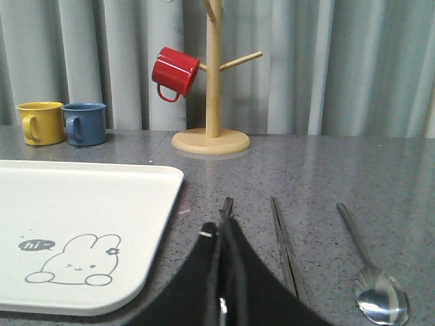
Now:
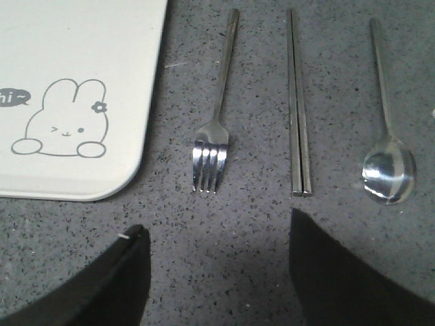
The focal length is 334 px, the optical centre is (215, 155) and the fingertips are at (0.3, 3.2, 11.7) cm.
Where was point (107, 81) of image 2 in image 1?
[123, 235]
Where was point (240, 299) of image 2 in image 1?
out of view
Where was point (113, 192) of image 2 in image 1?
[110, 310]
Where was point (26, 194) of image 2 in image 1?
[26, 311]
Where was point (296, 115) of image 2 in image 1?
[286, 255]
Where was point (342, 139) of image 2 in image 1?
[332, 276]
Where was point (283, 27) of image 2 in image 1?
[268, 207]
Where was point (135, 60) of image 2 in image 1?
[148, 224]
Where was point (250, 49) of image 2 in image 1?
[243, 219]
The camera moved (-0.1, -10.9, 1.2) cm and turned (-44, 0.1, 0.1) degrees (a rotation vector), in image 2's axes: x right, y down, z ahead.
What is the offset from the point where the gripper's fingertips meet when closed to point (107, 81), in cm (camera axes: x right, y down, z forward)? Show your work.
Same point in image 1: (123, 235)
Lens distortion: small
Corrected for the turn = (123, 235) rotated by (44, -0.1, -0.1) degrees = (110, -42)
Shift in y = -42 - 81 = -123 px
Pixels from centre = -42 - 155 = -197 px
Depth = (focal length * move down - pixels from centre * move ahead) / shift = (334 * (-10.9) - (-197) * 1.2) / (-123) = (-3640.6 - (-236.4)) / (-123) = -3404.2 / (-123) = 27.7 cm
Right of the camera = (x - centre x) * depth / focal length = (107 - 215) * 27.7 / 334 = -9.0 cm
Down from the camera = (y - centre y) * depth / focal length = (81 - 155) * 27.7 / 334 = -6.1 cm
From the fingertips = (right, down, depth) - fingertips = (-9.0, -6.1, 27.7) - (0.3, 3.2, 11.7) = (-9.3, -9.3, 16.0) cm
Between the fingers? no
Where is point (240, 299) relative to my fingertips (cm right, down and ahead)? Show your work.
Same point in image 1: out of view, so can't triangulate
Depth by eye: about 20.2 cm
Right of the camera = (x - centre x) * depth / focal length = (240 - 215) * 20.2 / 334 = 1.5 cm
Down from the camera = (y - centre y) * depth / focal length = (299 - 155) * 20.2 / 334 = 8.7 cm
From the fingertips = (right, down, depth) - fingertips = (1.5, 8.7, 20.2) - (0.3, 3.2, 11.7) = (1.2, 5.5, 8.5) cm
Between the fingers? no
